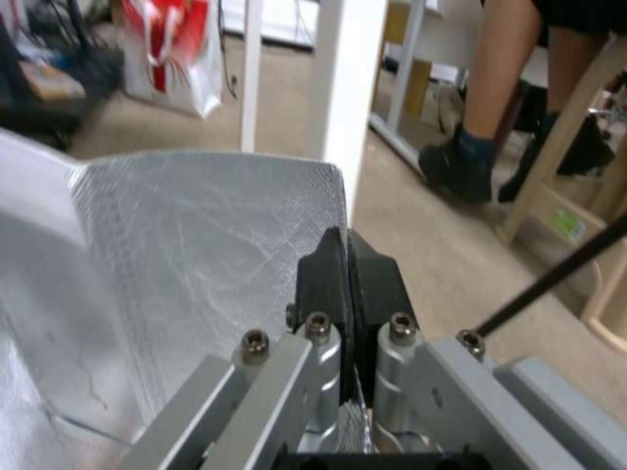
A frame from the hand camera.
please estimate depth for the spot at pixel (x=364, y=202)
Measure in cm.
roughly 89.1 centimetres
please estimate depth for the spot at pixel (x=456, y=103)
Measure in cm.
roughly 170.8 centimetres
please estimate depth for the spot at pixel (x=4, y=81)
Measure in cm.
roughly 80.9 centimetres
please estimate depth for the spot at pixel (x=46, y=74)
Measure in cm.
roughly 83.7 centimetres
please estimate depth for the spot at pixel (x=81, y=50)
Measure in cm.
roughly 111.1 centimetres
